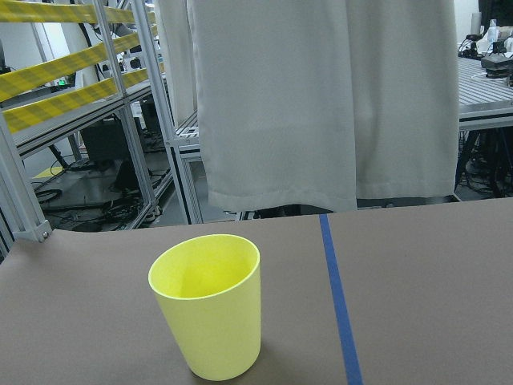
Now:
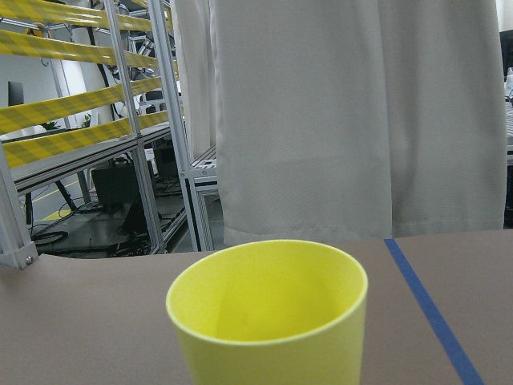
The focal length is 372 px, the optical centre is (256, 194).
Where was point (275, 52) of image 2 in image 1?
[249, 27]
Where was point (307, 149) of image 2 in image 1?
[281, 119]
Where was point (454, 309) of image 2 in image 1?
[352, 269]
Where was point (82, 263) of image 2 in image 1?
[88, 236]
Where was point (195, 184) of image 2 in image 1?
[180, 152]
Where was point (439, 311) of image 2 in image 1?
[341, 270]
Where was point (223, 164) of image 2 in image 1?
[204, 134]
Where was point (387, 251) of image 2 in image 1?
[320, 224]
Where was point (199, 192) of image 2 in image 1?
[184, 159]
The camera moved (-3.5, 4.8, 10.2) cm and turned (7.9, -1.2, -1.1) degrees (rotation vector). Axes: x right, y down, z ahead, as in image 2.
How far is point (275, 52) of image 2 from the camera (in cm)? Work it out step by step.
Same point in image 1: (249, 27)
Lens distortion: small
With the camera's turn undone = (249, 27) rotated by (-7.9, 1.2, 1.1) degrees = (260, 85)
Disparity in y = 85 - 52 = 33 px
Pixels from centre = 85 - 194 = -109 px
Depth = (focal length × move down - pixels from centre × move ahead) / disparity = (372 × 4.8 - (-109) × 10.2) / 33 = (1785.6 - (-1111.8)) / 33 = 2897.4 / 33 = 87.8 cm
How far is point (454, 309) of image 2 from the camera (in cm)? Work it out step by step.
Same point in image 1: (352, 269)
Lens distortion: small
With the camera's turn undone = (352, 269) rotated by (-7.9, 1.2, 1.1) degrees = (362, 327)
Disparity in x = 362 - 454 = -92 px
Pixels from centre = 362 - 256 = 106 px
Depth = (focal length × move right - pixels from centre × move ahead) / disparity = (372 × (-3.5) - 106 × 10.2) / (-92) = (-1302 - 1081.2) / (-92) = -2383.2 / (-92) = 25.9 cm
